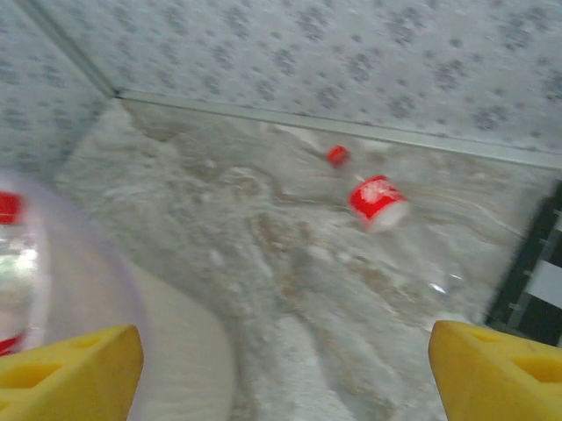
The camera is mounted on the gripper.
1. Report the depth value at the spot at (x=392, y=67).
~0.446 meters
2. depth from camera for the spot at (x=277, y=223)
~0.505 meters
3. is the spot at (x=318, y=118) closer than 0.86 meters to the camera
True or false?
true
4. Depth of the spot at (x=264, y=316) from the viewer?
~0.448 meters
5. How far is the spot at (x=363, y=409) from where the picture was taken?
~0.371 meters
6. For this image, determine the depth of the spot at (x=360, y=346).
~0.400 meters
